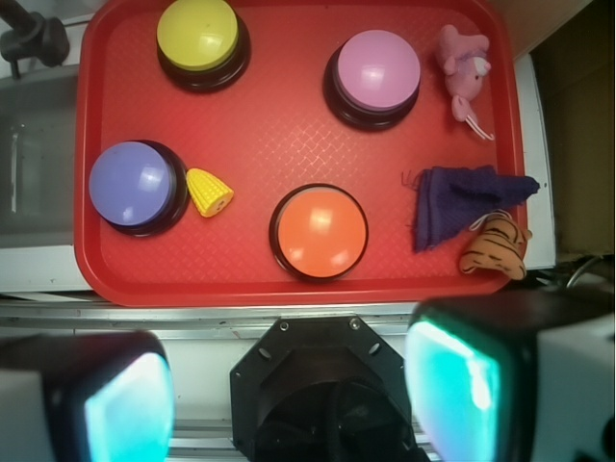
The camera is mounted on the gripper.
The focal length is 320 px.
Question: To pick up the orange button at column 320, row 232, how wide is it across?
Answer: approximately 81 mm

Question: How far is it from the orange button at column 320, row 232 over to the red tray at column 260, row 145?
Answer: approximately 103 mm

